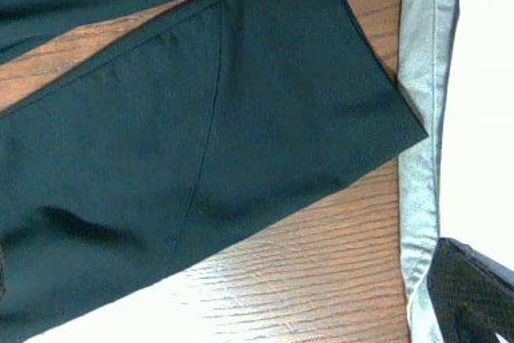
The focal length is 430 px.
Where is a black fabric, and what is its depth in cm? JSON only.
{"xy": [235, 110], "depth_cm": 25.2}
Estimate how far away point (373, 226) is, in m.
0.249
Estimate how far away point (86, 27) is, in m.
0.258
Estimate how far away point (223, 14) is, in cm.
25.1
